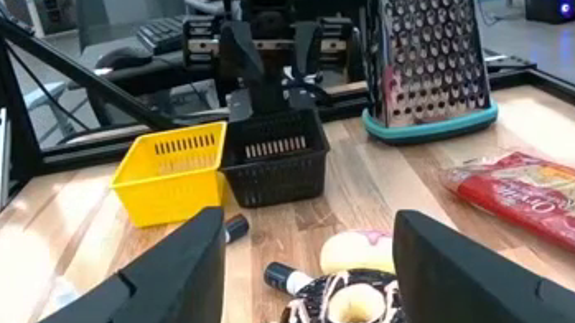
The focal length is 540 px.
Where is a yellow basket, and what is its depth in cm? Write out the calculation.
Position in the image: (167, 178)
Edge pixels: (112, 186), (218, 168)
Size in the image = sqrt((218 - 112)^2 + (186 - 168)^2) = 108 px
True size: about 10.4 cm
Depth = focal length * true size / size in the image = 540 * 10.4 / 108 = 52.0 cm
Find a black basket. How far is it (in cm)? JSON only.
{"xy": [272, 167], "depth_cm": 52.8}
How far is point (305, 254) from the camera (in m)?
0.452
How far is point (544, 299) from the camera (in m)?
0.068
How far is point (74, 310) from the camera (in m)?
0.067
